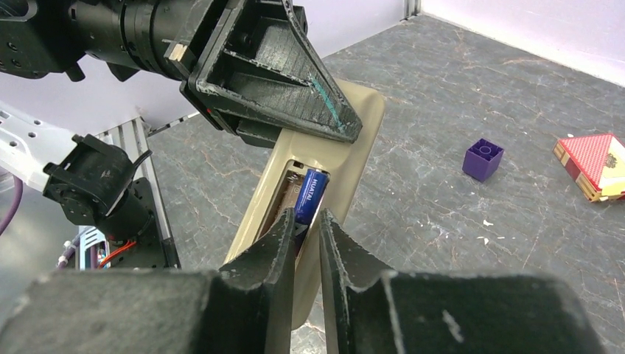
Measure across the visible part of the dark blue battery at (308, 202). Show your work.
Physical span ≈ 2.7 cm
Edge pixels: (301, 224), (319, 170)
Apparent span = √((319 - 301)² + (224 - 170)²) = 57 px
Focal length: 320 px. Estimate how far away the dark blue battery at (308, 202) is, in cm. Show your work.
Distance from the camera = focal length × physical span / apparent span = 320 × 2.7 / 57 = 15.2 cm
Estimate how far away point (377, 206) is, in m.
0.424
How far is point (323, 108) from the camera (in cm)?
15.8
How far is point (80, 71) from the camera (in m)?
0.237
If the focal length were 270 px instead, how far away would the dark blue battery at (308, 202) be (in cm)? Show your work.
Distance from the camera = focal length × physical span / apparent span = 270 × 2.7 / 57 = 12.8 cm
